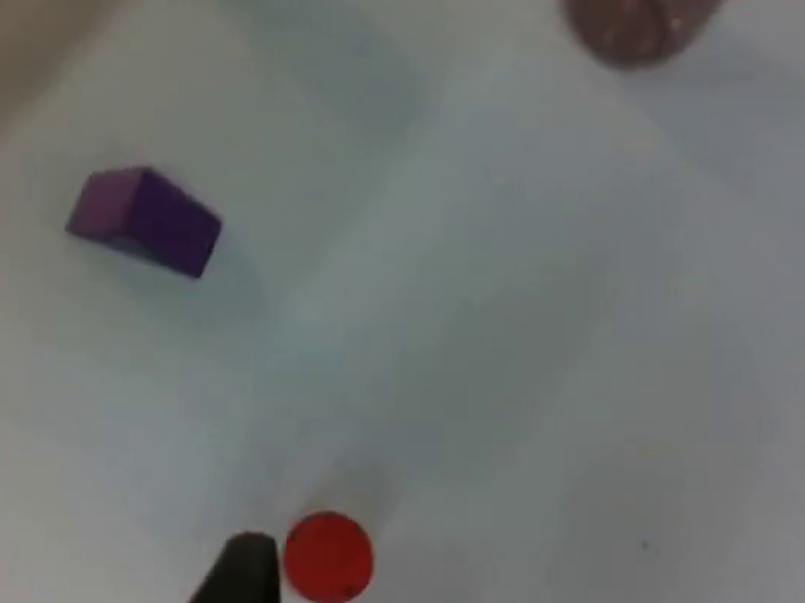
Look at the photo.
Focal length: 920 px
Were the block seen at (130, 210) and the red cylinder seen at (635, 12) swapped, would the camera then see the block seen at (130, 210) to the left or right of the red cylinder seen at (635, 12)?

right

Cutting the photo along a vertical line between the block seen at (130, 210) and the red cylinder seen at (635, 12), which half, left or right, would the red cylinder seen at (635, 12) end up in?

right

